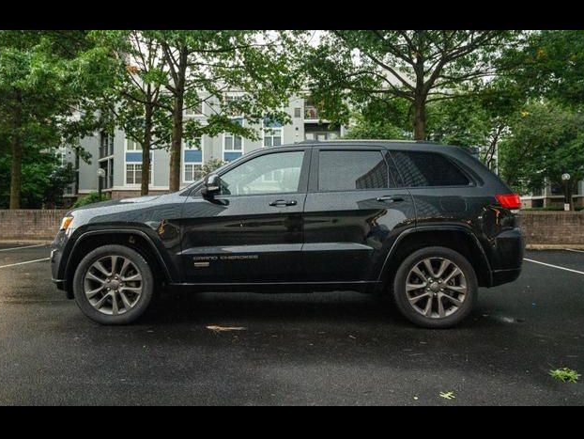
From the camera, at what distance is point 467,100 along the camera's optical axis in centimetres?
1702

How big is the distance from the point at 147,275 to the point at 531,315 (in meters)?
4.43

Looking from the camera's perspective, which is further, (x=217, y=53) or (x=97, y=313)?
(x=217, y=53)

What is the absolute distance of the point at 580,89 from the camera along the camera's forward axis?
13.8 m

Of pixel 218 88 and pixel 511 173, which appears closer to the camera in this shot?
pixel 218 88

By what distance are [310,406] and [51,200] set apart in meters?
39.9

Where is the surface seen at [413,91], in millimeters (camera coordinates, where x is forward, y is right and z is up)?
(15891, 4408, 4629)

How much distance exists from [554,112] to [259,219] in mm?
36075

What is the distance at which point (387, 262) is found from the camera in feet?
14.7

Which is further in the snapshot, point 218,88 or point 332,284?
point 218,88

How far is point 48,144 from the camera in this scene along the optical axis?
66.9ft

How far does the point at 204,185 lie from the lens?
15.1 feet

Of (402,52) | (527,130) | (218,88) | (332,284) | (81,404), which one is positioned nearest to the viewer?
(81,404)

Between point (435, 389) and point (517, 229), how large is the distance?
232 centimetres

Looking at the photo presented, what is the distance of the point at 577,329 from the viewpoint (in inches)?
181

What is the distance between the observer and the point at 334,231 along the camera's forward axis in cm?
451

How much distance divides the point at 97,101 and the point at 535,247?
16.7 metres

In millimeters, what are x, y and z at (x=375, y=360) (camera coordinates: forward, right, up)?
(3617, 684, -1160)

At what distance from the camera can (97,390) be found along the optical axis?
2.99 meters

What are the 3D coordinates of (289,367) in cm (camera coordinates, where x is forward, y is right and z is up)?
(345, -2, -116)

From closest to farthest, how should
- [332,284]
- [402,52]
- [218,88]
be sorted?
[332,284] → [402,52] → [218,88]

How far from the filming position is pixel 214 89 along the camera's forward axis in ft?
59.1

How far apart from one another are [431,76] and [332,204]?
12.3 meters
